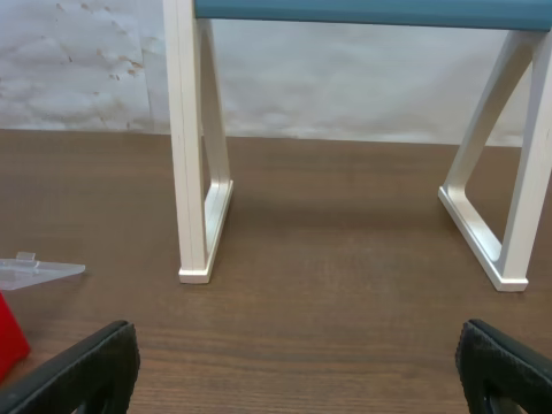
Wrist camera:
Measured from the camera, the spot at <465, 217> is 0.399 meters away.
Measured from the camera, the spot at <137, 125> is 0.625 meters away.
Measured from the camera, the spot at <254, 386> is 0.256 meters away.
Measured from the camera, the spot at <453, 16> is 0.264 meters away.
